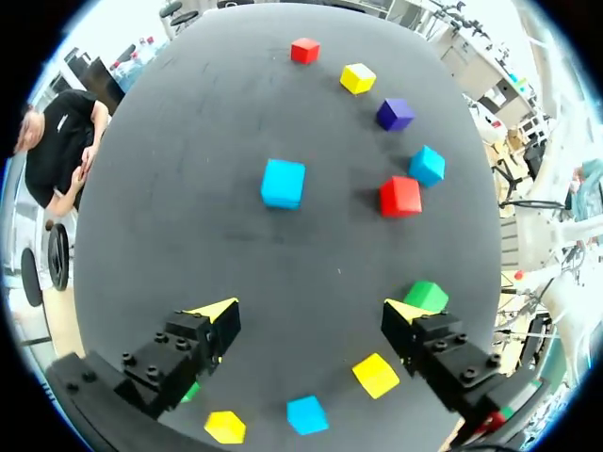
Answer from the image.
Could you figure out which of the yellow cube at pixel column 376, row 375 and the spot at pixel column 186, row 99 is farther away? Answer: the spot at pixel column 186, row 99
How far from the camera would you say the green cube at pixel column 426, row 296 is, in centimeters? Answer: 15.2 centimeters
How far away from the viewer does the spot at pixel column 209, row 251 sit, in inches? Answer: 6.5 inches
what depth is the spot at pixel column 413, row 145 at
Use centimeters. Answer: 21.0 centimeters
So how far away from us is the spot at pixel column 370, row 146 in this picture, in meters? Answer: 0.201 meters
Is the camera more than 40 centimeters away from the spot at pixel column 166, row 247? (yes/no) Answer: no
